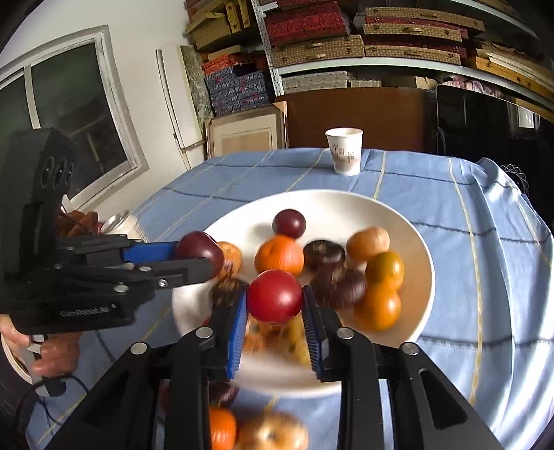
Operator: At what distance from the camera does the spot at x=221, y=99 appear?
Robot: 144.4 cm.
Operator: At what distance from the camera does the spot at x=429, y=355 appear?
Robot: 12.4 cm.
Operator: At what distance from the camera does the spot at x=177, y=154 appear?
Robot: 140.7 cm.
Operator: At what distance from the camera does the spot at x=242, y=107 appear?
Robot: 141.1 cm.
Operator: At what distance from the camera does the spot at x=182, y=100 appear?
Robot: 130.0 cm.
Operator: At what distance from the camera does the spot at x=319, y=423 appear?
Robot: 10.6 cm.
